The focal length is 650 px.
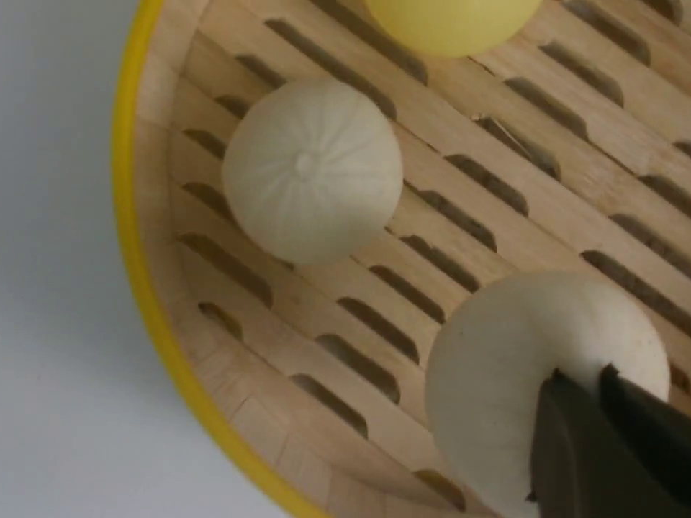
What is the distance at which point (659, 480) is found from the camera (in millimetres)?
85

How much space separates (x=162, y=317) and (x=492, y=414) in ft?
0.299

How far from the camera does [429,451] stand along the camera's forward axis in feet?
0.667

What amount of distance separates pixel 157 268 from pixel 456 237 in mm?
90

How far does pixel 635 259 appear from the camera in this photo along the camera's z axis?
0.656ft

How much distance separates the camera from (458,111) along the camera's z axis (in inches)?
8.01

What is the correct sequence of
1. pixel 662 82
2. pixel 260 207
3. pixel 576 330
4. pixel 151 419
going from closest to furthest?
1. pixel 576 330
2. pixel 260 207
3. pixel 662 82
4. pixel 151 419

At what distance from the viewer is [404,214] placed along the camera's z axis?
204 millimetres

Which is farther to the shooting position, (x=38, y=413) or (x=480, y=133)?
(x=38, y=413)

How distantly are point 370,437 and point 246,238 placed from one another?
0.074 meters

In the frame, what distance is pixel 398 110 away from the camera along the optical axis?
20.5 centimetres

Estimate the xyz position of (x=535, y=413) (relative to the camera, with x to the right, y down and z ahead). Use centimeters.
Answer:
(3.3, 2.7, 11.6)

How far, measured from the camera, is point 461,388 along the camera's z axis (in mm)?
125

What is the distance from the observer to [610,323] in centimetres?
11.9

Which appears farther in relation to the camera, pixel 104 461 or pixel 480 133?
pixel 104 461

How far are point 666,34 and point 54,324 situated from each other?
0.227 meters

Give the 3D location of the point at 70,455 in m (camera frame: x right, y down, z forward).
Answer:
(-0.102, 0.073, 0.240)

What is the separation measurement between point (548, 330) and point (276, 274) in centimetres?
10.5

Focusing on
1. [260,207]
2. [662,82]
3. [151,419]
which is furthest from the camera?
[151,419]

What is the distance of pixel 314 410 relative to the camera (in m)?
0.205

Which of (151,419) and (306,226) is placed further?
(151,419)

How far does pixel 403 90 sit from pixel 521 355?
0.365 ft

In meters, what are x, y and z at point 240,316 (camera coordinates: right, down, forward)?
(-0.034, 0.018, 0.207)
